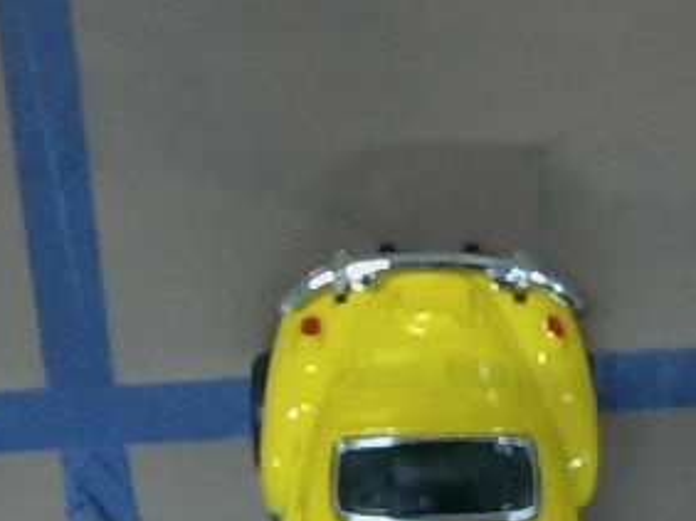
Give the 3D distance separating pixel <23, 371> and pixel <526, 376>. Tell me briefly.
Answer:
Roughly 3.0 inches.
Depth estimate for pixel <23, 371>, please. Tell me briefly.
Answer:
7.0 inches or so.
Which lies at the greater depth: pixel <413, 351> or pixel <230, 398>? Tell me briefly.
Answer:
Pixel <230, 398>, I'd say.
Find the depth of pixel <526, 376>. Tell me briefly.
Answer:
Estimated at 6.1 inches.
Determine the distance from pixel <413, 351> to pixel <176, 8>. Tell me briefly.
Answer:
Straight line: 2.3 inches.
